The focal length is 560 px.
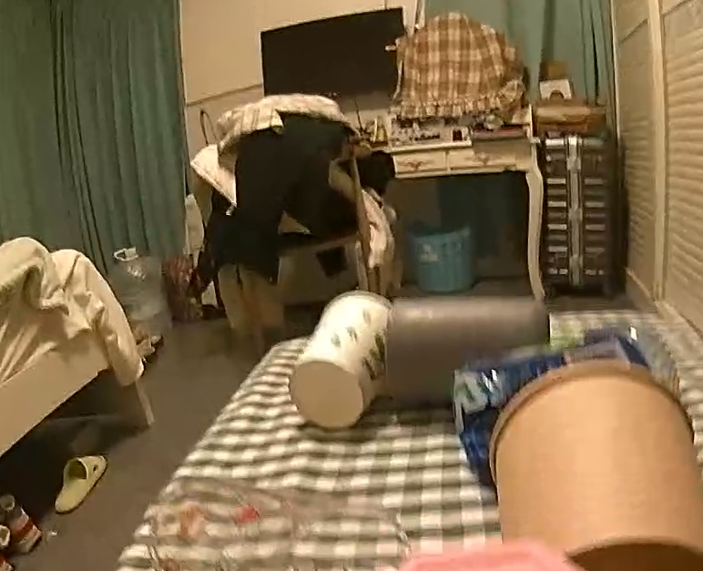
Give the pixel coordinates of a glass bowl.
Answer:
(265,545)

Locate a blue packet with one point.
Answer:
(505, 382)

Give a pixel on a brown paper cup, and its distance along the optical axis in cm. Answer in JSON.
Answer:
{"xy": [606, 490], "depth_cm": 14.3}

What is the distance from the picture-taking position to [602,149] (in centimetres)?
212.0

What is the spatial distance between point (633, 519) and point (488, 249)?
8.511 feet

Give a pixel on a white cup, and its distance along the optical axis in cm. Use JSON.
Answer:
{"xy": [342, 362], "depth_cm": 34.4}

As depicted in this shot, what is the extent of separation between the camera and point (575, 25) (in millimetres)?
2372

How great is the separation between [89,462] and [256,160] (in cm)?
97.7

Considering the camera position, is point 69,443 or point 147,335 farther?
point 147,335

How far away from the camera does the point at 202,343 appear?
2422 millimetres

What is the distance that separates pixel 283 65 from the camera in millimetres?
2786

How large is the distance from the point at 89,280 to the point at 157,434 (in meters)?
0.507

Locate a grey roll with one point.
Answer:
(465, 353)

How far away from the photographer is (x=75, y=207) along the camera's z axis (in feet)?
11.209

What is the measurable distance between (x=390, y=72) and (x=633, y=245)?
1.418 meters

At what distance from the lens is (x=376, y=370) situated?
36.0 centimetres

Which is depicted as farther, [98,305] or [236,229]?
[236,229]

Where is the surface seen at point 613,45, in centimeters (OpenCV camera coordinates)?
(114.0, -123.8, 233.2)

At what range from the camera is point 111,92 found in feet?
10.539

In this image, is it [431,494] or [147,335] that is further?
[147,335]

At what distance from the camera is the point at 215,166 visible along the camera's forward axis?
1.823m

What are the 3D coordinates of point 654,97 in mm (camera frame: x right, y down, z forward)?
(993, -728, 1707)
